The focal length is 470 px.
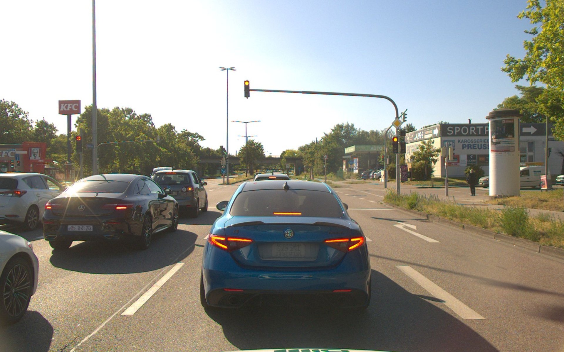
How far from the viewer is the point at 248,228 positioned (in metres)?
4.60

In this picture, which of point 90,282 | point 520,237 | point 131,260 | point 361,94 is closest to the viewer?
point 90,282

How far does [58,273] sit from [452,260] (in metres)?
6.63

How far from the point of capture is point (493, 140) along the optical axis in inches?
898

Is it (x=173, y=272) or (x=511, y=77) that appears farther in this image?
(x=511, y=77)

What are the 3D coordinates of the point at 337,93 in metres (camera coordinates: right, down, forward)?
(2.67, -3.98, 24.76)

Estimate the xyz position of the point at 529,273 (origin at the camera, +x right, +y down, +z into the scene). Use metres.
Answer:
(3.84, 1.52, 7.51)

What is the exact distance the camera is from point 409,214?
18.5 m

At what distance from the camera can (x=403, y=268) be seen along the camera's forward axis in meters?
7.76

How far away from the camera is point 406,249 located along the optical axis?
9.84 metres

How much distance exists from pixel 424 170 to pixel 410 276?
49.4 m

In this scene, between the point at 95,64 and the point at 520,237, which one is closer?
the point at 520,237

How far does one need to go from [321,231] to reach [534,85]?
12793 millimetres

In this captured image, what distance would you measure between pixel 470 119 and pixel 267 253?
55887 mm

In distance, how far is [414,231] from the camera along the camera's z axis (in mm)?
13032

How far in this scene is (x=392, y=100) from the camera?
2484 cm

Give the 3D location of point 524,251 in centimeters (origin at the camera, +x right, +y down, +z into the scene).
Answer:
(496, 156, 988)

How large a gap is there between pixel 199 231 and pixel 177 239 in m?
1.30

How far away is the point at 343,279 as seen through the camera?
4508 mm

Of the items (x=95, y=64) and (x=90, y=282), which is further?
(x=95, y=64)

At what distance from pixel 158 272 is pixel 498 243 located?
781 cm

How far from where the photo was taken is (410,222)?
51.2 feet

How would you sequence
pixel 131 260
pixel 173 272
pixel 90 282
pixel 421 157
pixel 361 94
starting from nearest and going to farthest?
pixel 90 282, pixel 173 272, pixel 131 260, pixel 361 94, pixel 421 157
